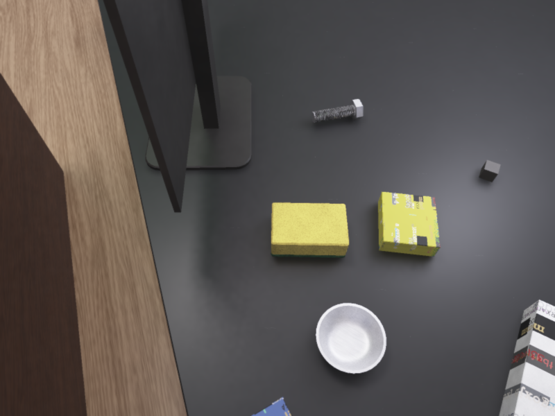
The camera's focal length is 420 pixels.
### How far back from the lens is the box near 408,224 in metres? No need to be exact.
0.59 m

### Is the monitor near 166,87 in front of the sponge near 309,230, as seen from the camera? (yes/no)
yes

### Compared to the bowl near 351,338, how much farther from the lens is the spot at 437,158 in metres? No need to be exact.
0.17 m

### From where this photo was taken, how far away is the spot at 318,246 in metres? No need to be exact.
0.56 m

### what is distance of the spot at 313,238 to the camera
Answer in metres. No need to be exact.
0.56 m

